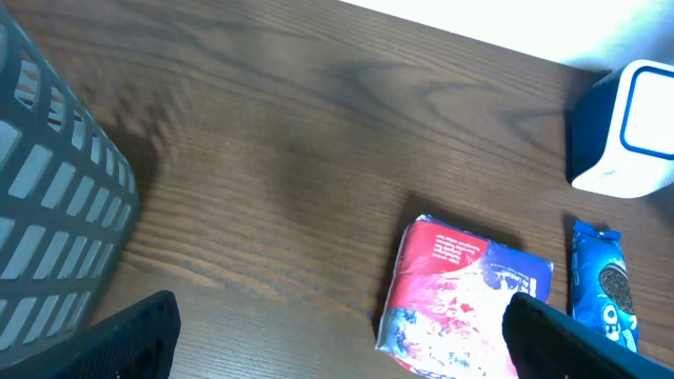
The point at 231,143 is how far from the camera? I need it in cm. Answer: around 34.6 cm
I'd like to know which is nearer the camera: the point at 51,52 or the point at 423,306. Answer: the point at 423,306
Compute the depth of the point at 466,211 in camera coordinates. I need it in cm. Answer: around 36.6 cm
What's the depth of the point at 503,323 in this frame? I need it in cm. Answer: around 9.9 cm
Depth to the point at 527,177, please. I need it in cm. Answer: around 39.0 cm
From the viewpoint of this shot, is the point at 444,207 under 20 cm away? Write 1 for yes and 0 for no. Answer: 0
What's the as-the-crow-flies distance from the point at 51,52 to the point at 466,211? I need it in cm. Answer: around 45.9 cm
